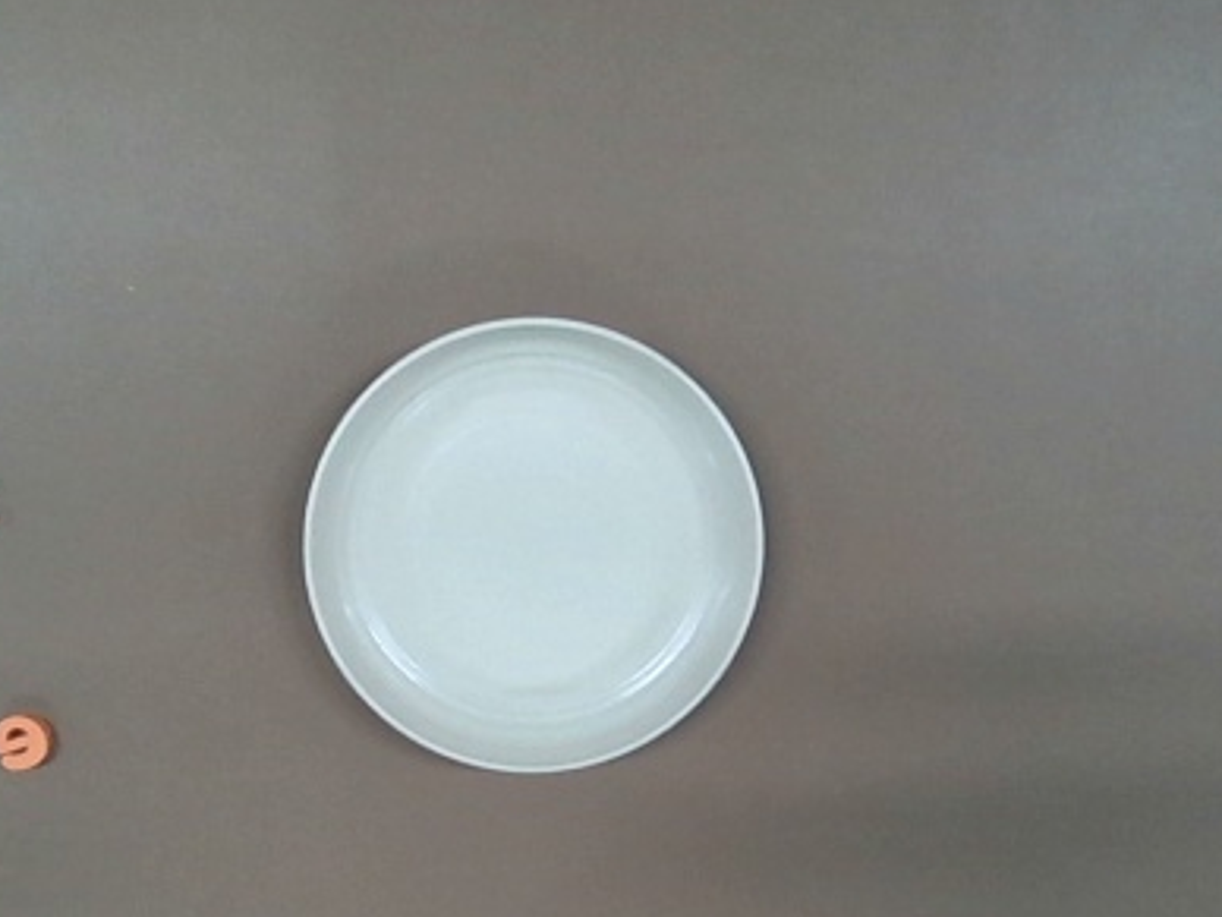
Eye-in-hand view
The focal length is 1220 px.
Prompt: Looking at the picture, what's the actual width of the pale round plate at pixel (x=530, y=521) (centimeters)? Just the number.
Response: 19.7

